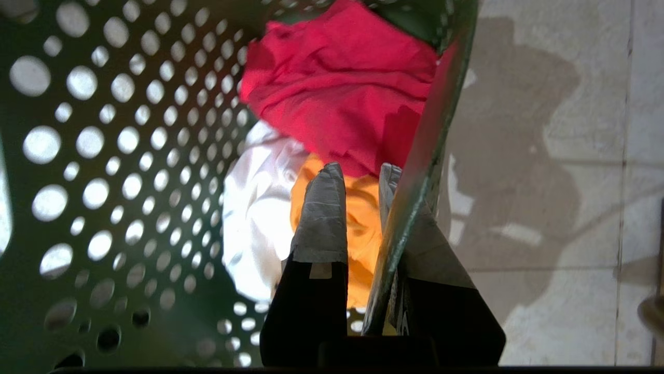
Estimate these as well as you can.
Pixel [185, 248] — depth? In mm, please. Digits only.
270
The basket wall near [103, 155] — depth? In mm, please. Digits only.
199
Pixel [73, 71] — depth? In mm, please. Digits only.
176
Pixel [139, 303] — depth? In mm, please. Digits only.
231
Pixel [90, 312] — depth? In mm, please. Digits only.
200
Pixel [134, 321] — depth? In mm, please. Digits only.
226
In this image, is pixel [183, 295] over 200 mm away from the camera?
Yes
